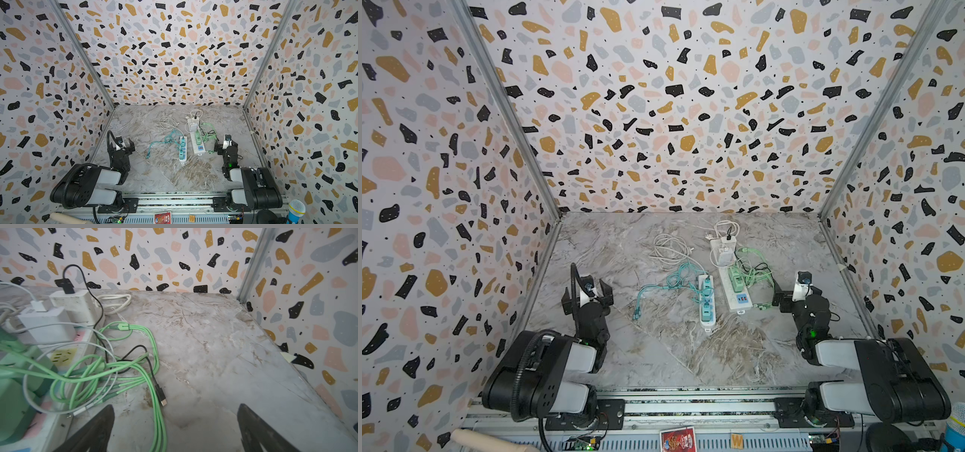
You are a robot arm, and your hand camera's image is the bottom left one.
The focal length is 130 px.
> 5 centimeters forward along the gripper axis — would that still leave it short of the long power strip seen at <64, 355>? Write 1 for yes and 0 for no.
1
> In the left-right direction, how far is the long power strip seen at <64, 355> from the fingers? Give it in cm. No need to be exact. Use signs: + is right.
-17
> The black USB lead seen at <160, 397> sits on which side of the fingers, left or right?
left
